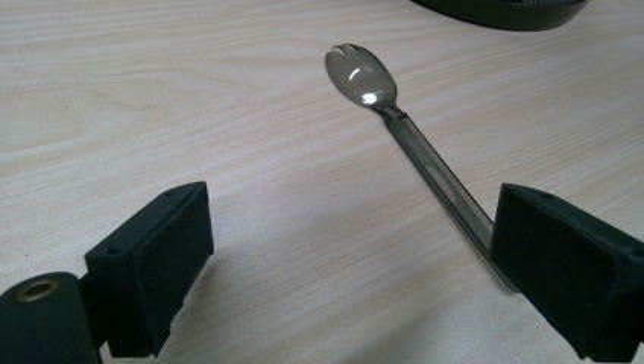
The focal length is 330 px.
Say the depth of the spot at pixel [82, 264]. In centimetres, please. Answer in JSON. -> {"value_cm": 9.8}
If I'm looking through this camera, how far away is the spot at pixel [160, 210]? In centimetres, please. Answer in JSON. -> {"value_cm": 7.3}
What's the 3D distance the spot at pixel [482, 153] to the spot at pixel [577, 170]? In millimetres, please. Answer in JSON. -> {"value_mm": 48}
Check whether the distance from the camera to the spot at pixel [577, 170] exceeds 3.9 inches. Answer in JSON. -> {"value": true}
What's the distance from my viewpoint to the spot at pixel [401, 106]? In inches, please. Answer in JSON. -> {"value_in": 6.2}
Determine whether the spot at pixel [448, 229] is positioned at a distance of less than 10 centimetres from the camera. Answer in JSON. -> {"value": false}
